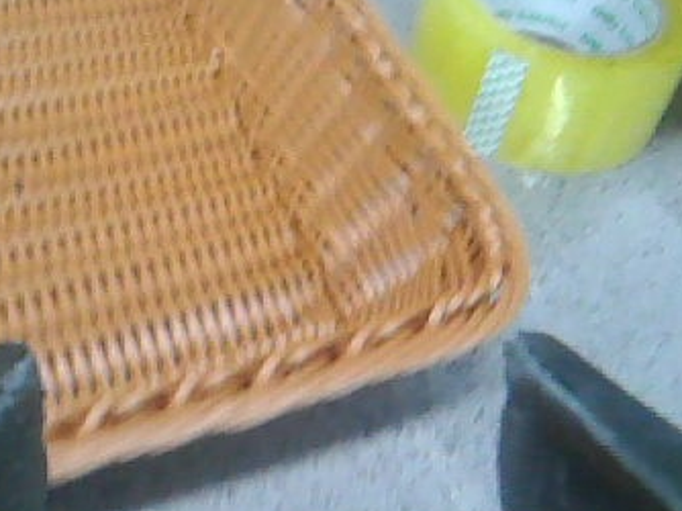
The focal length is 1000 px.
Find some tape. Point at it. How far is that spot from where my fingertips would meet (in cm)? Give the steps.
Where the fingertips would meet: at (267, 456), depth ≈ 11.6 cm
Tape: at (507, 37), depth ≈ 37.9 cm
Forward = object depth − fingertip depth = 37.9 − 11.6 = 26.3 cm
Right of the fingertips ≈ 8.9 cm
Down from the fingertips ≈ -8.3 cm
Straight-line distance = √(forward² + right² + down²) = √(26.3² + 8.9² + (-8.3)²) = 29.0 cm
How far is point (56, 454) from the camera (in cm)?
22.1
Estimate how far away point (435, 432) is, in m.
0.311
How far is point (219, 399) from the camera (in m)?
0.236
